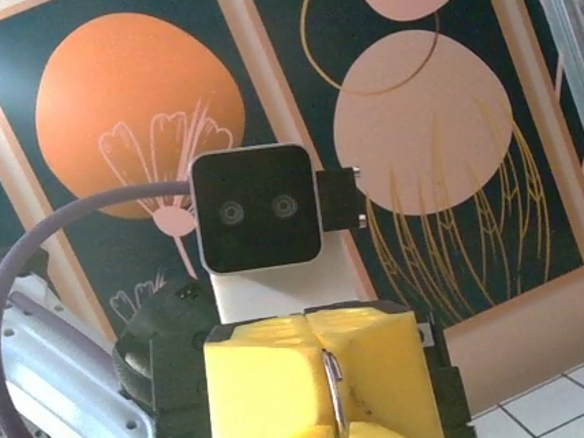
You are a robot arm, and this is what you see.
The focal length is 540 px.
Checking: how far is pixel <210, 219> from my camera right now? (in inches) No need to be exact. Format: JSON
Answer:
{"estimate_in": 7}
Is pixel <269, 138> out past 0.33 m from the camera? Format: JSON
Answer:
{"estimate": true}
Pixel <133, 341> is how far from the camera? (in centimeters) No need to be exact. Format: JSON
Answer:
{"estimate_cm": 25}
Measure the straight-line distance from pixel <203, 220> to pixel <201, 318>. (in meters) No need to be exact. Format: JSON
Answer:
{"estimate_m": 0.08}
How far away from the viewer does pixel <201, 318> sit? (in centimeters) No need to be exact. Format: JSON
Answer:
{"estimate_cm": 26}
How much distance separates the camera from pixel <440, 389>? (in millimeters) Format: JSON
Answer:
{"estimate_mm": 170}
